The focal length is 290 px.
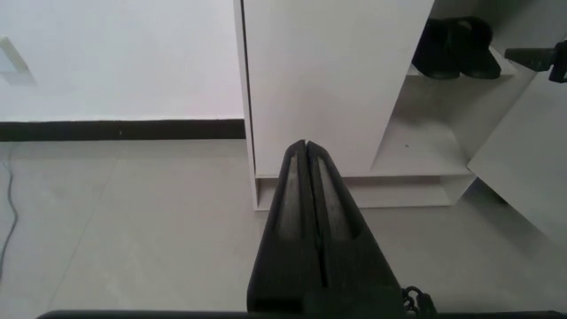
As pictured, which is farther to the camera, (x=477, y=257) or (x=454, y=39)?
(x=477, y=257)

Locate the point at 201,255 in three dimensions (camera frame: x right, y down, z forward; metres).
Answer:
(-0.193, 0.223, 0.700)

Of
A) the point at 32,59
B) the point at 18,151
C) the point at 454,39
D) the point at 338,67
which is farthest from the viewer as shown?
the point at 18,151

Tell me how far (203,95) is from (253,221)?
385 mm

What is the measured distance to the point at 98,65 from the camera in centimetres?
74.2

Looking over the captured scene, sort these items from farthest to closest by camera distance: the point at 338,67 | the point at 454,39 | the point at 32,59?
the point at 32,59 → the point at 454,39 → the point at 338,67

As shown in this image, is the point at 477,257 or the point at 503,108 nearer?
the point at 503,108

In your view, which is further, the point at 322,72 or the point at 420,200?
the point at 420,200

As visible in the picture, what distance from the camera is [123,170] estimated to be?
84.2cm

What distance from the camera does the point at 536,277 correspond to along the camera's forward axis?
0.715 metres

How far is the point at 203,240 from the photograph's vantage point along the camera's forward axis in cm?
72.4

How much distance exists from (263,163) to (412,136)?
1.377ft

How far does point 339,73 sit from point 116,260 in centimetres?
65.7

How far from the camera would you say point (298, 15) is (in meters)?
0.408

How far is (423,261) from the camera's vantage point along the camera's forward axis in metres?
0.730

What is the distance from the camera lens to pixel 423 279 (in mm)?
702

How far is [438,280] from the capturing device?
2.304ft

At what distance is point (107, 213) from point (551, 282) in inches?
45.39

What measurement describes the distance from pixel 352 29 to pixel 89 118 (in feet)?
2.638

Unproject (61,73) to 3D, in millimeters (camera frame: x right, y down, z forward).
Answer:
(-578, -241, 751)

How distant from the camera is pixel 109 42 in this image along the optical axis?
2.314 feet

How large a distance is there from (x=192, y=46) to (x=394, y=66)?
49.9cm

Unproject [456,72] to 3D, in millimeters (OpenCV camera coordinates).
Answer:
(336, -175, 541)
